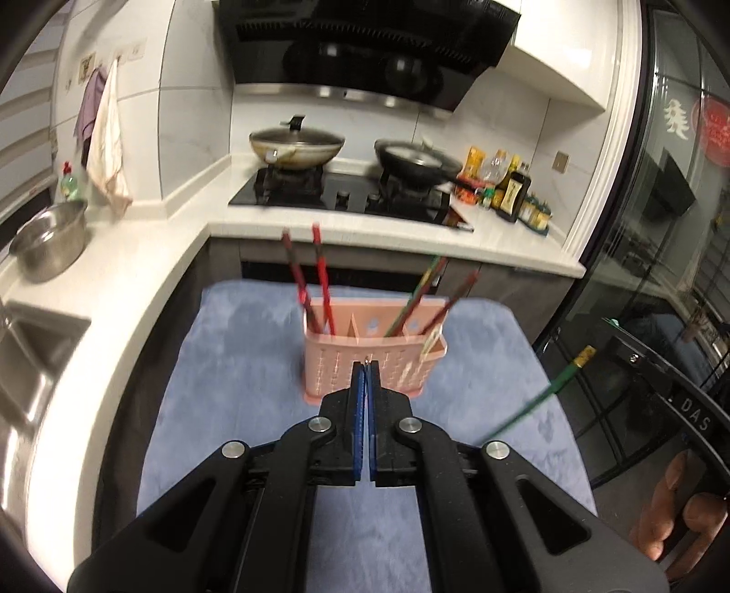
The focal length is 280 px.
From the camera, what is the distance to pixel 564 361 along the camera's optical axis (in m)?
1.054

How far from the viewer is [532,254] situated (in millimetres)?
846

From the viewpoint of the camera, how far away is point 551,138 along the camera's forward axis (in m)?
0.996

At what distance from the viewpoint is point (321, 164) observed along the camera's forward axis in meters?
0.830

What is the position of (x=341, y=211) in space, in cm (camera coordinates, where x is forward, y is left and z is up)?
(77.3, 7.1, 24.0)

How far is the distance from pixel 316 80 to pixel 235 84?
1.097 feet

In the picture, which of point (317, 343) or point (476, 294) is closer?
point (317, 343)

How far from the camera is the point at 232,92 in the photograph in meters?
0.839

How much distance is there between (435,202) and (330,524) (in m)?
0.979

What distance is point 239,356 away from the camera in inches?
16.33

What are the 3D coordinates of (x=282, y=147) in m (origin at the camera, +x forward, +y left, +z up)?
(0.704, 0.241, 0.430)

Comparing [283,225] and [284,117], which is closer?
[283,225]

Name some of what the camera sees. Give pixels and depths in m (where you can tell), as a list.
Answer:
- pink utensil holder (377, 355)
- blue mat (237, 365): 0.402 m
- green chopstick (540, 398)

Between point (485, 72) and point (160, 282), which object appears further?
point (485, 72)

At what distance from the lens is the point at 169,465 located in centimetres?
25.1

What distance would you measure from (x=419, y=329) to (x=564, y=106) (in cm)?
137.1

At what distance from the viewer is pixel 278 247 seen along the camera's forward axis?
0.709 m

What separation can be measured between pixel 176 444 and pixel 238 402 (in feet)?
0.383
